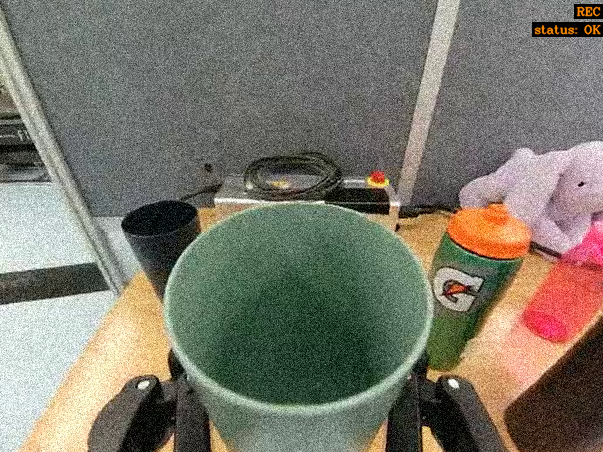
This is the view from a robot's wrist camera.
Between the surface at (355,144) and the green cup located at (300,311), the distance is 60.3 centimeters.
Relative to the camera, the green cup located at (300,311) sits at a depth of 14.7 centimeters.
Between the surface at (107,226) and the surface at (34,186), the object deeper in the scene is the surface at (34,186).
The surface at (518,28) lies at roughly 57.2 centimeters from the camera.
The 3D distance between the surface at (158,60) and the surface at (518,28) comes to 71.7 centimeters.
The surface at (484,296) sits 27.2 centimeters from the camera.
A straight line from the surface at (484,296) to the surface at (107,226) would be 88.9 centimeters long.
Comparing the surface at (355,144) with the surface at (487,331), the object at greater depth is the surface at (355,144).
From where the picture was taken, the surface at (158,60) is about 59.3 centimeters away.
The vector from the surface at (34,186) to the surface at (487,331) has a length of 336.1 centimeters.
